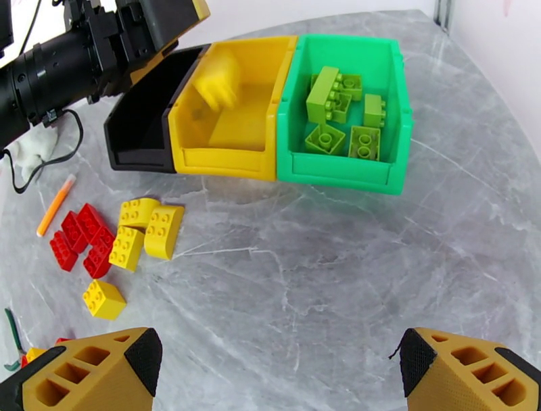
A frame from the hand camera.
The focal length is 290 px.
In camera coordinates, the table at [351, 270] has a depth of 25 centimeters.
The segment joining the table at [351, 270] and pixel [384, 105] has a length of 18 centimeters.
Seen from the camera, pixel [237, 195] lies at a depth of 31 centimeters.
